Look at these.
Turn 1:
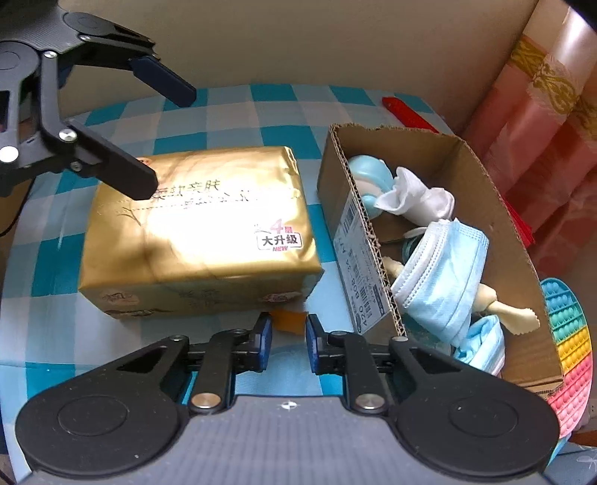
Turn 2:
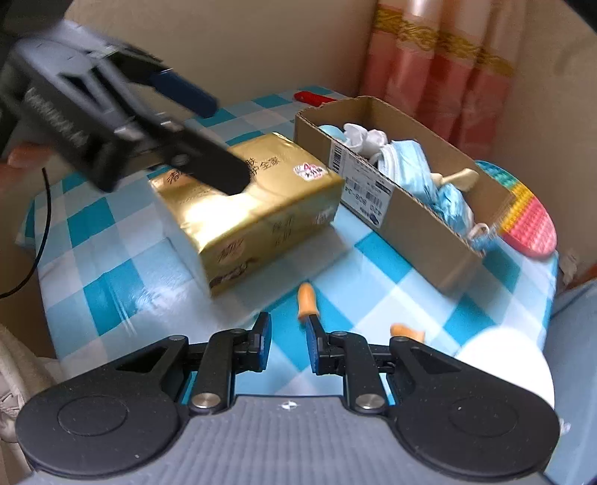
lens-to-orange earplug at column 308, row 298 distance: 20.3 centimeters
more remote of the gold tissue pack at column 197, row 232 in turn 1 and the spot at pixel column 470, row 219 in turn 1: the spot at pixel column 470, row 219 in turn 1
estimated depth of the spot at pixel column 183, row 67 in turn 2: 31.6 centimeters
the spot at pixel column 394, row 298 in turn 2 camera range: 22.6 centimeters
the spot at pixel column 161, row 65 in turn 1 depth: 14.6 centimeters
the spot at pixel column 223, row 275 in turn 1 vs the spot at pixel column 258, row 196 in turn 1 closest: the spot at pixel column 223, row 275 in turn 1
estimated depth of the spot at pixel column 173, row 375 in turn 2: 7.1 centimeters
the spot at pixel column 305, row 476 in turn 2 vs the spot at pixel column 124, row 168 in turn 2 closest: the spot at pixel column 305, row 476 in turn 2
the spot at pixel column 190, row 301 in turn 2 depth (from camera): 20.7 centimeters
